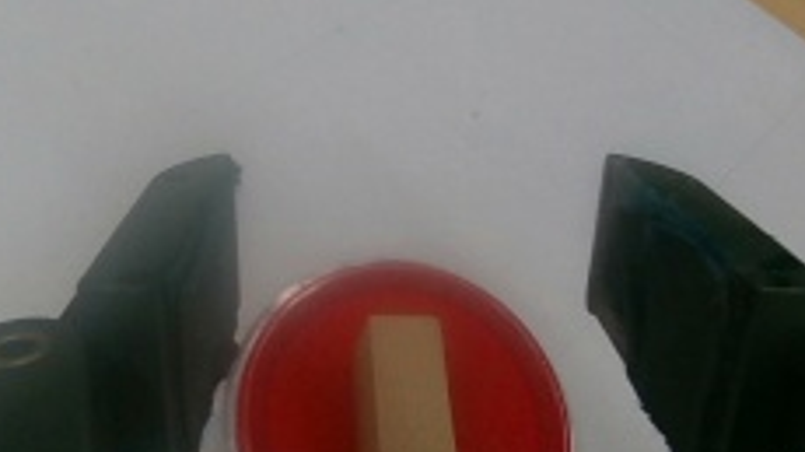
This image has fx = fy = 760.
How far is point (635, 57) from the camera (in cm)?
27.3
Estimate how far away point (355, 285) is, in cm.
18.5
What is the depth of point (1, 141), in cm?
20.5
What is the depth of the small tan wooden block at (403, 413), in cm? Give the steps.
Actual span: about 1.7 cm
Edges: (363, 418), (450, 409)
Span in the image = sqrt((450 - 363)^2 + (418 - 409)^2) = 87 px
Depth = focal length * actual span / span in the image = 760 * 1.7 / 87 = 14.9 cm
